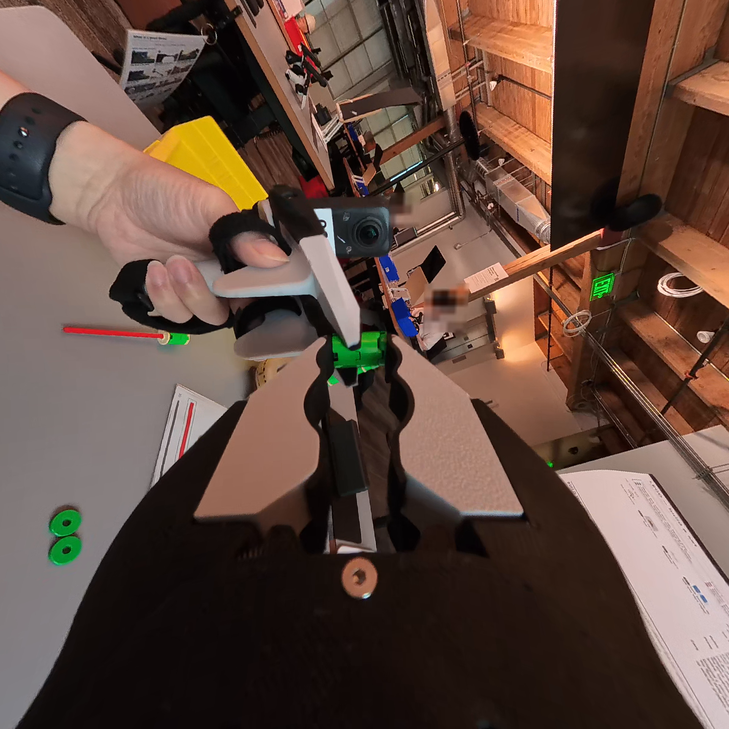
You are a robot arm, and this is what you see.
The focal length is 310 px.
Prompt: Is point 139,201 located more distant from the camera compared to the grey table at 79,414? Answer yes or no.
Response: No

Prompt: Is point 408,442 located more distant from the camera compared to point 377,477? Answer yes or no.
Response: No

Prompt: Is point 429,22 located more distant from the camera compared to point 376,411? Answer yes or no.
Response: Yes

Prompt: Is point 192,92 located more distant from the camera compared to point 14,87? Answer yes or no.
Response: Yes

Prompt: Give the 3D distance separating the grey table at 79,414 and point 192,92. (Unit: cm)
Response: From the grey table at 79,414 to point 192,92 it is 197.9 cm.

